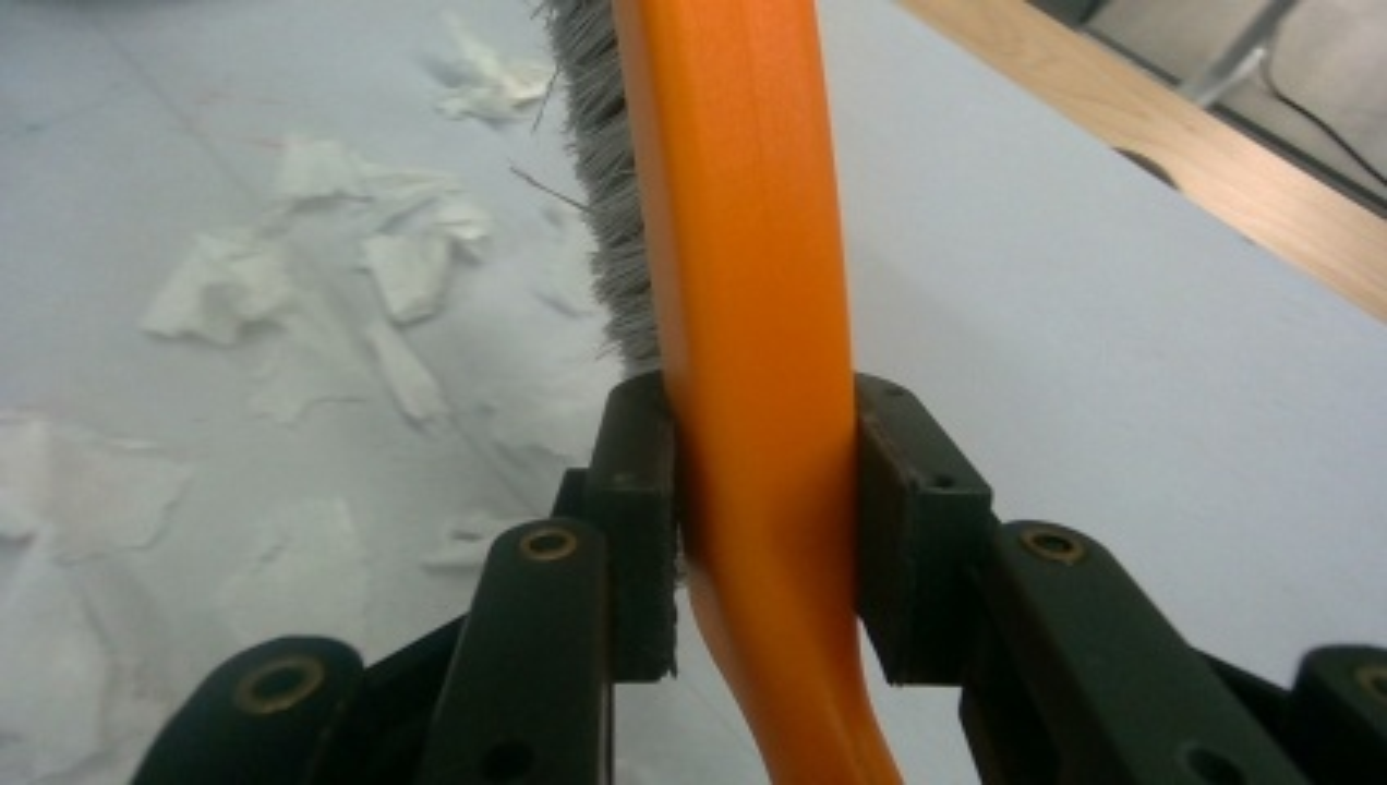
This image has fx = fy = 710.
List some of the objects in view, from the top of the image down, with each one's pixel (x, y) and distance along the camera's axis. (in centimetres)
white paper scrap: [492, 86], 29.7 cm
white paper scrap: [312, 168], 26.8 cm
white paper scrap: [397, 194], 26.4 cm
white paper scrap: [462, 220], 26.0 cm
white paper scrap: [410, 273], 24.4 cm
white paper scrap: [227, 282], 23.7 cm
white paper scrap: [567, 282], 25.4 cm
white paper scrap: [315, 361], 22.8 cm
white paper scrap: [413, 387], 22.7 cm
white paper scrap: [557, 413], 22.9 cm
white paper scrap: [99, 495], 20.2 cm
white paper scrap: [462, 544], 20.7 cm
white paper scrap: [305, 574], 19.8 cm
white paper scrap: [142, 649], 18.5 cm

